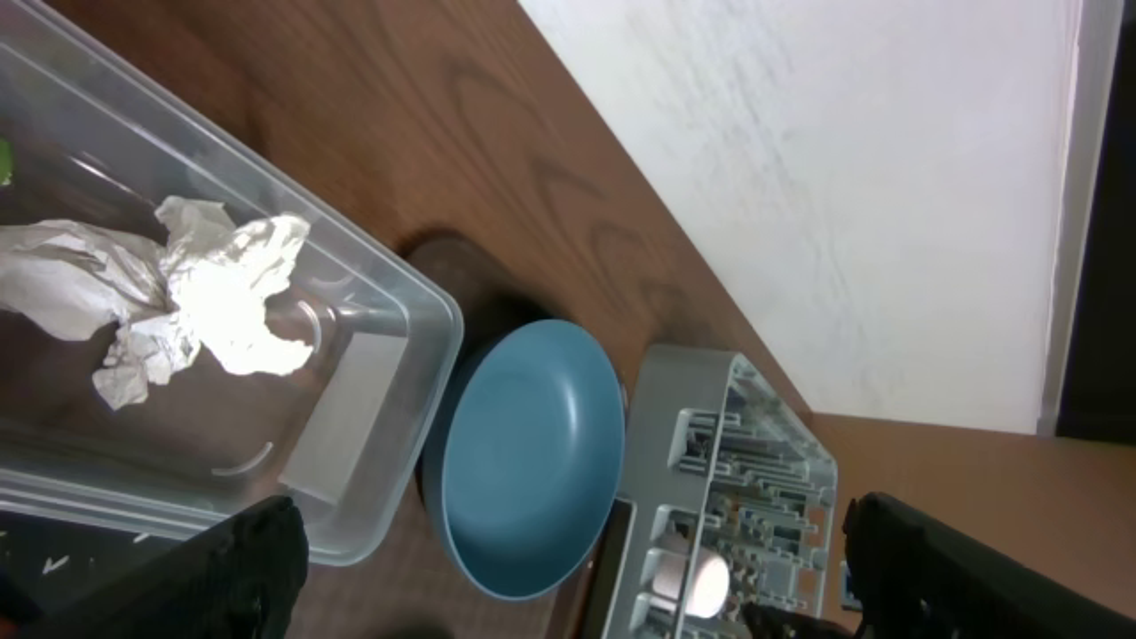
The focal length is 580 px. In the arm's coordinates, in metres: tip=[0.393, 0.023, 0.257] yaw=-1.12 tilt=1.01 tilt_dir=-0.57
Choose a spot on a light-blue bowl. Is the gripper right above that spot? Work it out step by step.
Light-blue bowl: at (522, 458)
Where the gripper would land: (90, 392)
Error right in the picture ≈ 0.281 m
Error up in the picture ≈ -0.079 m
Picture right, in the arm's axes = (cos(yaw), sin(yaw)) = (cos(-1.12), sin(-1.12)) = (0.436, -0.900)
Picture up, in the arm's axes = (-sin(yaw), cos(yaw)) = (0.900, 0.436)
Move = error right × picture right + error up × picture up = 0.281 × (0.436, -0.900) + (-0.079) × (0.900, 0.436) = (0.051, -0.287) m
Target = tip + move = (0.393, 0.023) + (0.051, -0.287) = (0.444, -0.264) m
Distance to move = √(0.051² + (-0.287)²) = 0.291 m
Lined up (within 0.02 m)? 0.291 ≥ 0.02, so no
